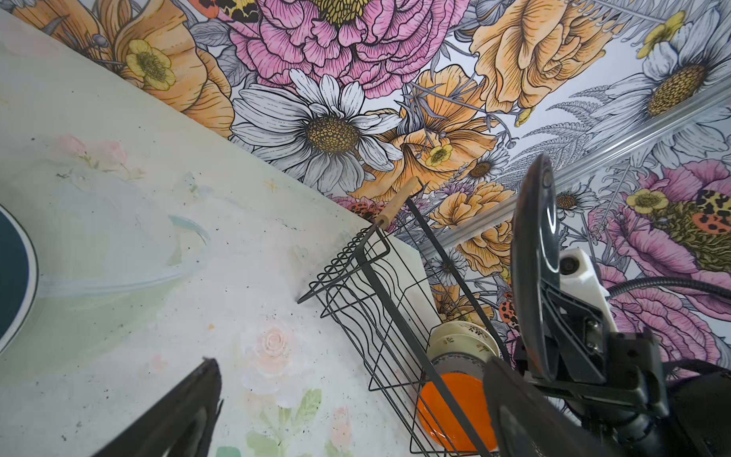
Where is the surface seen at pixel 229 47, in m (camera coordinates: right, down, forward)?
(-0.193, -0.240, 0.366)

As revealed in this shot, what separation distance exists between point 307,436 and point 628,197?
844 mm

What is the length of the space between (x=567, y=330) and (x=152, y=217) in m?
0.44

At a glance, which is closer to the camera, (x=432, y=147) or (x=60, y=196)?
(x=60, y=196)

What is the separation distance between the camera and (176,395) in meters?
0.07

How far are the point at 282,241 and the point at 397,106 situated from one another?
31.2 cm

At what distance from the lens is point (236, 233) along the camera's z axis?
1.308 feet

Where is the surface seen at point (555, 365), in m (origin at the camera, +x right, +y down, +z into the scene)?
(0.155, 0.104, 0.228)

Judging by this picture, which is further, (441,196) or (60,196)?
(441,196)

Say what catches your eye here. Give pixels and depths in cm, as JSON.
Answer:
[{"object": "orange plate", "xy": [470, 395], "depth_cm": 49.0}]

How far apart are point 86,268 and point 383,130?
18.56 inches

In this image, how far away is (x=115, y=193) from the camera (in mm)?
296

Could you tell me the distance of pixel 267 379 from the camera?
0.34 m

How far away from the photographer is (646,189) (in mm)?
658

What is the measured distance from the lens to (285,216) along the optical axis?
49.7cm

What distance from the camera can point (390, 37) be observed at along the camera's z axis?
40.0cm

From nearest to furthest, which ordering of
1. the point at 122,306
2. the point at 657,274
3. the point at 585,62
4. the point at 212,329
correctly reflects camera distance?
1. the point at 122,306
2. the point at 212,329
3. the point at 585,62
4. the point at 657,274

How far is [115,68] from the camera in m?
0.36
